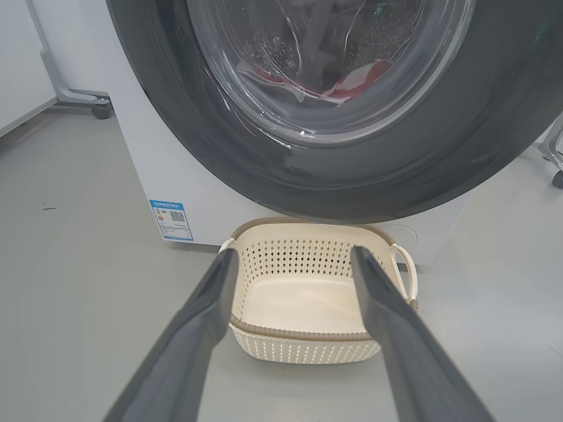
Is the point at (549, 178) more in the foreground than the point at (223, 369)? (yes/no) no
how far is it the point at (70, 225) to the point at (290, 266)
Report lengths in millimetres. 443
How far is the point at (223, 369) away from the point at (532, 400) (millimetres)? 476
Estimate the distance between the camera and the point at (70, 225). Report lengths in millimetres. 568
Depth estimate for the point at (532, 400), please. Report lengths in millimetres. 395
ok so the point at (290, 266) and the point at (241, 357), which one is further away from the camera in this shot point at (290, 266)
